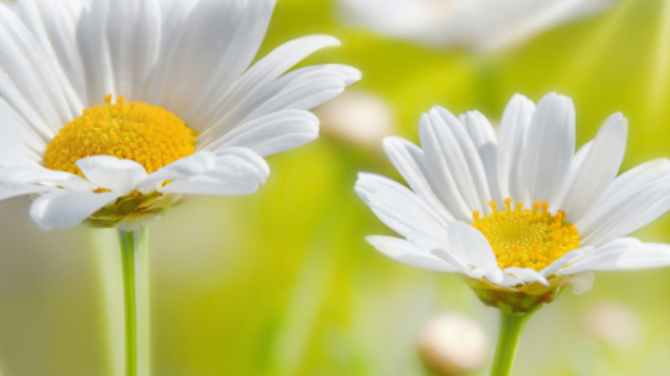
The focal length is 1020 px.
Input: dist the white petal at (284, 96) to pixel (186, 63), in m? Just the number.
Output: 0.018
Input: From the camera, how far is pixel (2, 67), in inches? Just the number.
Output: 3.9
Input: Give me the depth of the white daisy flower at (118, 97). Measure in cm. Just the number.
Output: 10.3
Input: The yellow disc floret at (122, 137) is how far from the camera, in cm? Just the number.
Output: 9.4
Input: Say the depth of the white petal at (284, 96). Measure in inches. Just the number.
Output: 3.6
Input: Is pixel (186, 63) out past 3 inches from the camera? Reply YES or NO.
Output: YES
